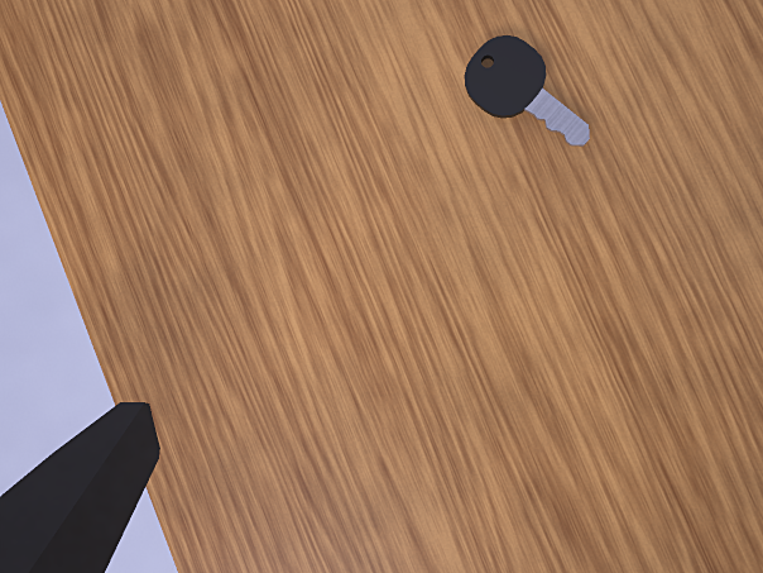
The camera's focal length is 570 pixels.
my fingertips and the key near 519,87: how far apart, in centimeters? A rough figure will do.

Approximately 12 centimeters.

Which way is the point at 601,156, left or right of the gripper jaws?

I'm going with right.

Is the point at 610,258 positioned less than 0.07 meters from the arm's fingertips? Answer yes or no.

no

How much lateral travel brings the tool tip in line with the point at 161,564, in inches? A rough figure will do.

About 4 inches left.

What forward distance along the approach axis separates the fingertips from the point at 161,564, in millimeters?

That'd be 63 millimeters.

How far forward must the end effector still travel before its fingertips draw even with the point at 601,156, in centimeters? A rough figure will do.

Around 11 centimeters to go.

